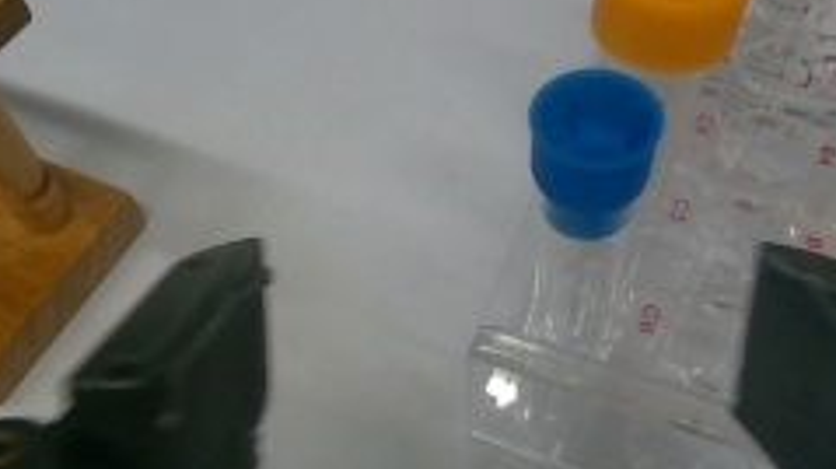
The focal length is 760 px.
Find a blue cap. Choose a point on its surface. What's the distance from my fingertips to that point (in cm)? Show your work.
Where the fingertips would meet: at (489, 295), depth ≈ 11.2 cm
Blue cap: at (592, 113), depth ≈ 9.5 cm
Ahead = object depth - fingertip depth = 9.5 - 11.2 = -1.7 cm
Right of the fingertips ≈ 1.2 cm
Down from the fingertips ≈ -2.4 cm
Distance = √(ahead² + right² + down²) = √((-1.7)² + 1.2² + (-2.4)²) = 3.2 cm
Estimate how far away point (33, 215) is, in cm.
20.8
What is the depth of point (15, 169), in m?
0.195
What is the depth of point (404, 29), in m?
0.283
